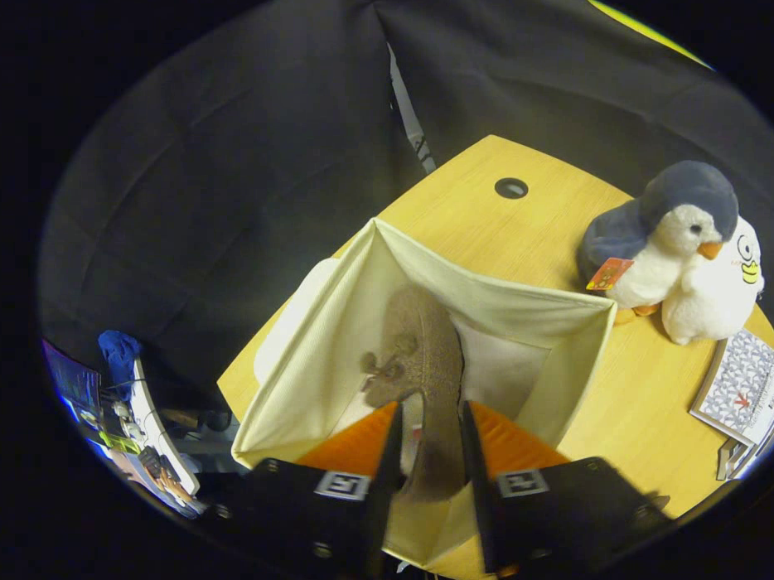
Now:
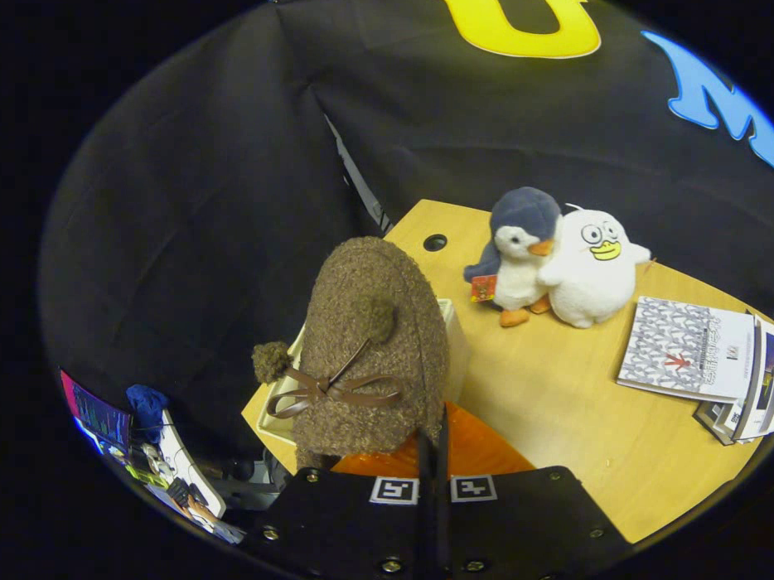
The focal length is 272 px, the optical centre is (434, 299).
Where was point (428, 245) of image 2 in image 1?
[500, 189]
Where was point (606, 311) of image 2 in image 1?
[719, 336]
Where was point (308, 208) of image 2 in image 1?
[339, 126]
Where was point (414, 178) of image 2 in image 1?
[487, 109]
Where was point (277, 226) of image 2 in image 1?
[294, 144]
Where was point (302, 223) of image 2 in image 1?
[327, 143]
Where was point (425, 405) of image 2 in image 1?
moved
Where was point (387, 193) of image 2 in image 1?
[441, 123]
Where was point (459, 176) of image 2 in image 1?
[550, 118]
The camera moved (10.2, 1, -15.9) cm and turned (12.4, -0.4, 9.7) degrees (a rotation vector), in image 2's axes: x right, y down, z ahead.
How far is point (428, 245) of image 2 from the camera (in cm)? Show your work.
Match in image 1: (500, 189)
Lens distortion: too large to triangulate
Estimated depth ≈ 60.8 cm
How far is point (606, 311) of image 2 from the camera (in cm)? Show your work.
Match in image 1: (719, 336)
Lens distortion: too large to triangulate
Estimated depth ≈ 33.5 cm
